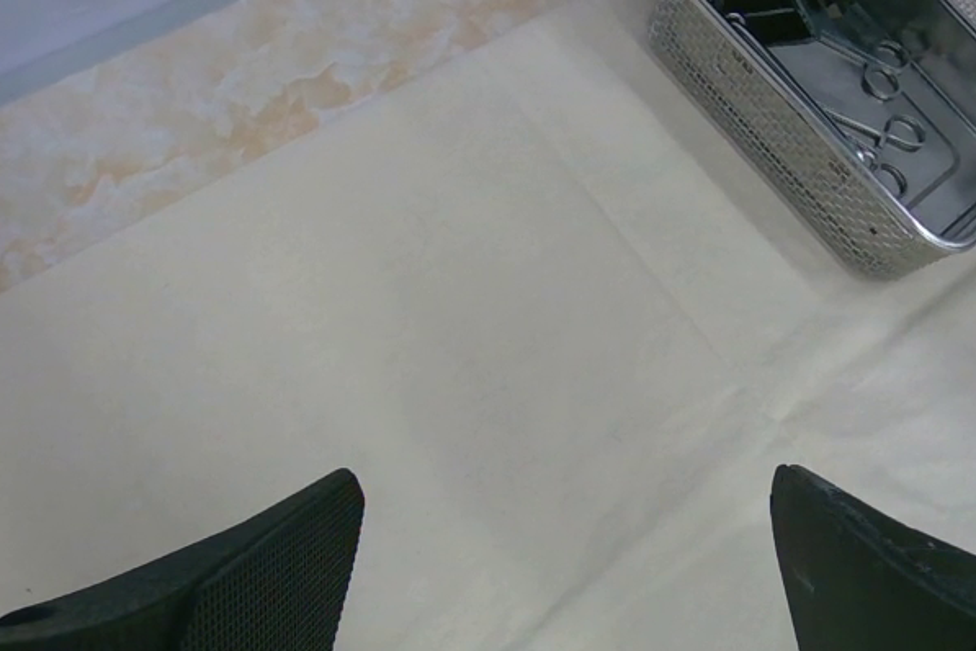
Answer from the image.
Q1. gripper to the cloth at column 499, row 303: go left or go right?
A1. left

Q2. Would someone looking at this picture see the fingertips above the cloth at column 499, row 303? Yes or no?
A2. no

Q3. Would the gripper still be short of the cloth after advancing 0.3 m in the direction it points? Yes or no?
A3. no

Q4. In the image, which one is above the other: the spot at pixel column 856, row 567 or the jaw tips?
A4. the jaw tips

